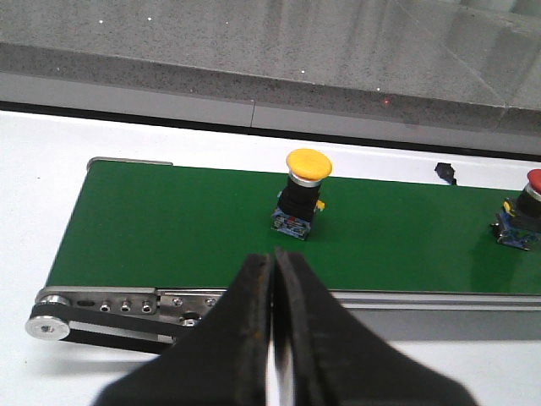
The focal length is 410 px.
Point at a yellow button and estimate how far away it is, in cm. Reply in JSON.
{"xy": [308, 164], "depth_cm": 33.0}
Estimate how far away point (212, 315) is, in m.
0.081
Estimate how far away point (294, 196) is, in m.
0.343
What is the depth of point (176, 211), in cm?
37.2
